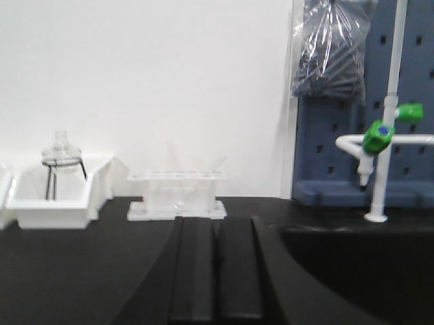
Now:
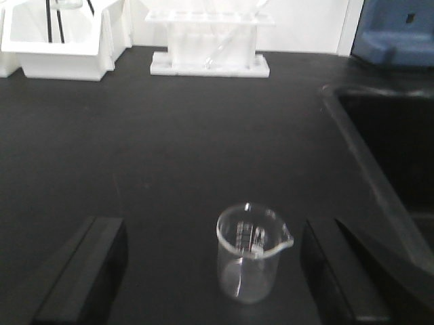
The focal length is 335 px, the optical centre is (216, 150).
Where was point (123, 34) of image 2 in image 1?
[106, 189]
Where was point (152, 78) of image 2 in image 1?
[129, 224]
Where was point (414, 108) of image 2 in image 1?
[343, 240]
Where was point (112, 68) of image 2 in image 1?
[97, 218]
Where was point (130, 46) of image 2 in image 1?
[111, 197]
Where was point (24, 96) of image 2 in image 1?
[19, 246]
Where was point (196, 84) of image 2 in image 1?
[167, 228]
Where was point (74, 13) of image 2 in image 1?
[68, 176]
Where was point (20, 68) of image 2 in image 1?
[16, 221]
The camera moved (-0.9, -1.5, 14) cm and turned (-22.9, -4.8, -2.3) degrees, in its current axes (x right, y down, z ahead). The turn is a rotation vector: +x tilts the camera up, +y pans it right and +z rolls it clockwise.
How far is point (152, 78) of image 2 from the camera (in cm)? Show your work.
Same point in image 1: (129, 224)
Lens distortion: small
With the camera's turn undone = (129, 224) rotated by (22.9, 4.8, 2.3) degrees = (159, 85)
Shift in x = 159 - 152 = 7 px, too small to triangulate
Depth: about 61.4 cm
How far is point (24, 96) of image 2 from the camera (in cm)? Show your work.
Same point in image 1: (19, 246)
Lens distortion: small
With the camera's turn undone = (19, 246) rotated by (22.9, 4.8, 2.3) degrees = (59, 101)
Shift in x = 59 - 24 = 35 px
Pixels from centre = 59 - 216 = -157 px
Depth = (focal length * move right - pixels from centre * move ahead) / shift = (335 * (-0.9) - (-157) * 14) / 35 = (-301.5 - (-2198)) / 35 = 1896.5 / 35 = 54.2 cm
